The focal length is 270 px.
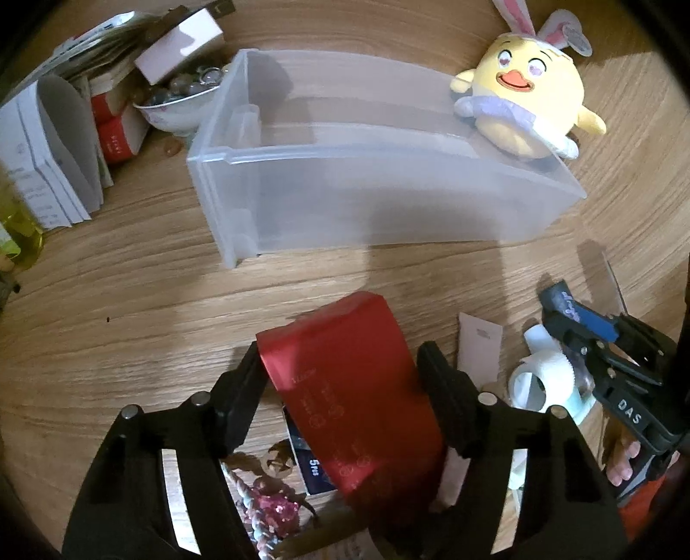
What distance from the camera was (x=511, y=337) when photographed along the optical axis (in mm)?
152

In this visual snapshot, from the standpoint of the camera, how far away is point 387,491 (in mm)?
86

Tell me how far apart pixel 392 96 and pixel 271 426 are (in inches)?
10.95

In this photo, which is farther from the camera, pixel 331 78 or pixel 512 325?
pixel 331 78

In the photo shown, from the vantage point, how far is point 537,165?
17.9cm

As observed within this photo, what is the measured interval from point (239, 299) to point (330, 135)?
0.167m

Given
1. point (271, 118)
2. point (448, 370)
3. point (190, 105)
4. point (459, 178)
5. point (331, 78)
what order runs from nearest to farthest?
1. point (448, 370)
2. point (459, 178)
3. point (190, 105)
4. point (331, 78)
5. point (271, 118)

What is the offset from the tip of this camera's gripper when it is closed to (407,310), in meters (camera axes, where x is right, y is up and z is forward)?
(0.036, 0.016, 0.018)

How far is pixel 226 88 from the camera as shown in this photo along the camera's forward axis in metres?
0.102

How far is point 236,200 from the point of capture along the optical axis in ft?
0.323

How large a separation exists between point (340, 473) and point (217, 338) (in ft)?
0.288

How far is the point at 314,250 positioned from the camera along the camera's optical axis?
15.7cm

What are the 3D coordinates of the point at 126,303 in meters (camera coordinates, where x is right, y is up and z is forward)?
(-0.131, -0.015, 0.119)

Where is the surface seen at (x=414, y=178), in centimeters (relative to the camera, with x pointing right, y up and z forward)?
(3.1, 4.4, 11.0)

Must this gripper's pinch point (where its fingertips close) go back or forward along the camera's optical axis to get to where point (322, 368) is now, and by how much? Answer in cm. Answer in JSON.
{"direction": "back", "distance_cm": 3.6}

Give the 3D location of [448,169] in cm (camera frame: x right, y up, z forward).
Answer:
(4.7, 4.9, 10.7)

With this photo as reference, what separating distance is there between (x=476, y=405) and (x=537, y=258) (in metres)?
0.191

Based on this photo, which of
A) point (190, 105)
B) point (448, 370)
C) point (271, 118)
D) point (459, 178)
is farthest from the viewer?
point (271, 118)

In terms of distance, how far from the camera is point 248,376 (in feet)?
0.279

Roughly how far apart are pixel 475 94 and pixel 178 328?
1.107ft

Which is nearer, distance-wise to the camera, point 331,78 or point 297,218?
point 297,218

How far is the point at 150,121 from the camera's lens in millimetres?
152

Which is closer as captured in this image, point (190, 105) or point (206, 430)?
point (206, 430)

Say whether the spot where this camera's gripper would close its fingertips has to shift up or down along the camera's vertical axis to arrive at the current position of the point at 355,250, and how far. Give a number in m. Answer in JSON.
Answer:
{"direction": "up", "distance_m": 0.052}

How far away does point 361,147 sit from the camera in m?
0.092

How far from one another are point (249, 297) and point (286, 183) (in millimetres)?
68

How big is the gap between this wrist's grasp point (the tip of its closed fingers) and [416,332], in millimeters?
43
